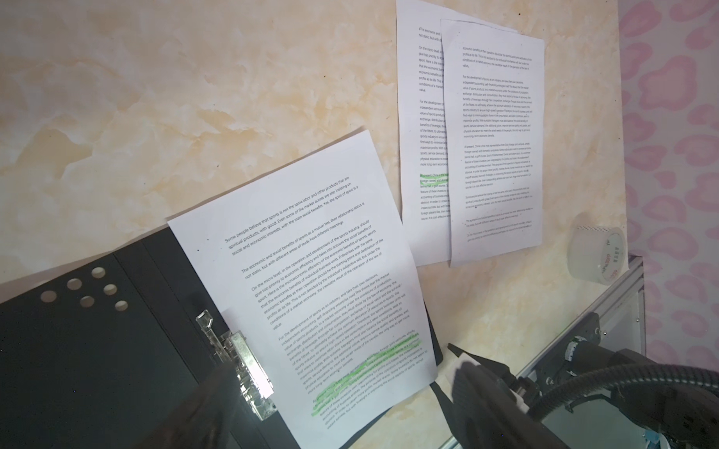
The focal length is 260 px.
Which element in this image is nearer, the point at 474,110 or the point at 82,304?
the point at 82,304

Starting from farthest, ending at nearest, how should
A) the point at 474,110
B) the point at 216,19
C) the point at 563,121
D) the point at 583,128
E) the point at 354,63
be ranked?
the point at 583,128
the point at 563,121
the point at 474,110
the point at 354,63
the point at 216,19

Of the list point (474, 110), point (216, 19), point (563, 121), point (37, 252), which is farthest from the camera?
point (563, 121)

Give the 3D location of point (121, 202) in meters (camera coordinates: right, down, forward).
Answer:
(-0.191, -0.016, 0.199)

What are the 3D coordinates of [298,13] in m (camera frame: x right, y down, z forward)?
(-0.059, -0.190, 0.252)

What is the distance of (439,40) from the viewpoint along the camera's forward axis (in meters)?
0.33

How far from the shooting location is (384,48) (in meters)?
0.30

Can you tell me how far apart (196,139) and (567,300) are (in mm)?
651

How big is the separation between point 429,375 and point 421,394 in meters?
0.03

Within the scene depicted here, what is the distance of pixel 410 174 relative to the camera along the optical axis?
12.87 inches

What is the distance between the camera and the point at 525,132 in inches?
16.54

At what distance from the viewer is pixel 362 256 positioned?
0.996ft

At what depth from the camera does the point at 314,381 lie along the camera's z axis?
28.8 cm

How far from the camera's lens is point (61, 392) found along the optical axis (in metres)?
0.19

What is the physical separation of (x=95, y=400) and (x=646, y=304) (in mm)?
1044

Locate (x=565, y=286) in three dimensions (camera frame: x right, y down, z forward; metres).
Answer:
(0.388, 0.110, 0.517)

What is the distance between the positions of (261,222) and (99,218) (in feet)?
0.40

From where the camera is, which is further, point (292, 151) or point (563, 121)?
point (563, 121)

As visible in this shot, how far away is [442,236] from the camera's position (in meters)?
0.36

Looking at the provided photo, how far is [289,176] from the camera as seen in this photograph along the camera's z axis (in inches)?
10.17

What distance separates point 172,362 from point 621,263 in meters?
0.71

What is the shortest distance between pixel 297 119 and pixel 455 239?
0.25m
